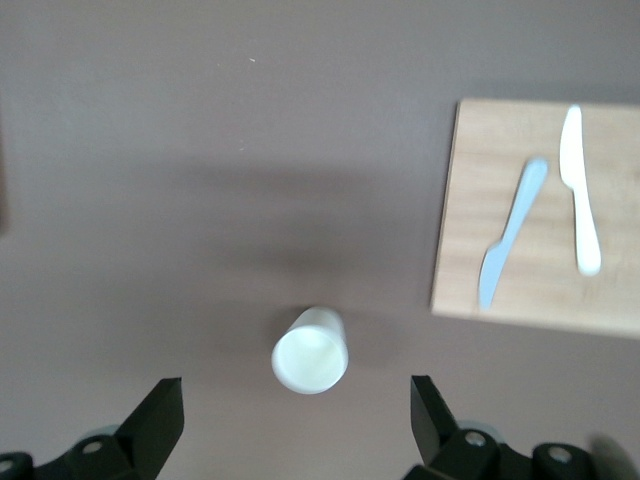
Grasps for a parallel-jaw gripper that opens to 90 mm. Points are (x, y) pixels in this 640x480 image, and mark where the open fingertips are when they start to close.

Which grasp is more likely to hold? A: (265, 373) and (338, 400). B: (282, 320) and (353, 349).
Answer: B

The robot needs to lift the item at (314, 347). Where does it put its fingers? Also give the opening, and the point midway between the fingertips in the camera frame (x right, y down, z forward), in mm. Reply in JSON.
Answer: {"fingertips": [[275, 338], [351, 362]], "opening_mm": 90, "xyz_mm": [-11, 122, 436]}

